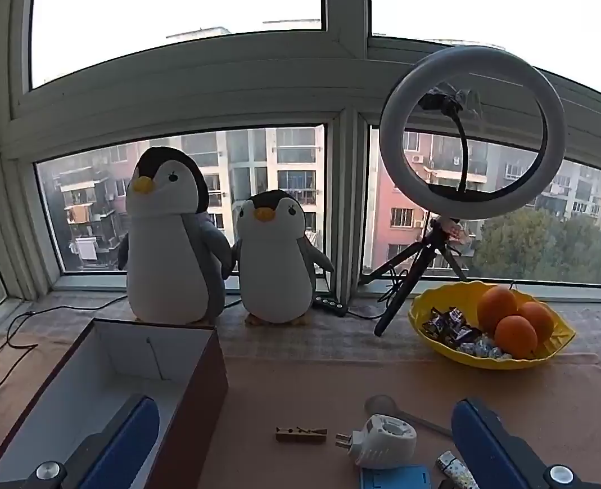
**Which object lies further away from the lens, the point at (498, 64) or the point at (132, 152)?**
The point at (132, 152) sits farther back.

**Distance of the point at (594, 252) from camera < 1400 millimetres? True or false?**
true

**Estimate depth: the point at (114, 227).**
The point at (114, 227) sits about 669 millimetres away.

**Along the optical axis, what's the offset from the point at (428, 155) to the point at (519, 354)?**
Roughly -141 millimetres.

